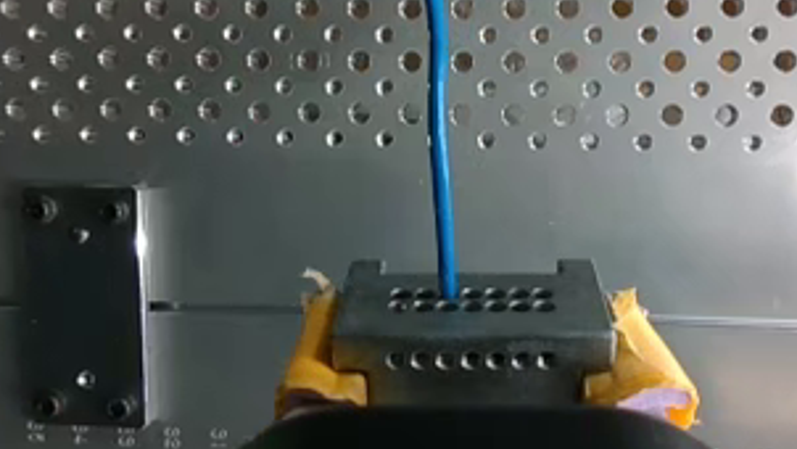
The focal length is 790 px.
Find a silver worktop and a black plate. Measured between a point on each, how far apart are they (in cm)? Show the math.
Silver worktop: at (753, 30), depth ≈ 29.7 cm
Black plate: at (80, 307), depth ≈ 32.5 cm
Difference across the image ≈ 28.5 cm
Depth difference = 32.5 - 29.7 = 2.8 cm
Straight-line distance = sqrt(difference across the image^2 + depth difference^2) = sqrt(28.5^2 + 2.8^2) = 28.6 cm
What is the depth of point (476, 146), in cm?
30.8
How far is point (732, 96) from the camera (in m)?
0.299
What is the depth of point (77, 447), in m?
0.336
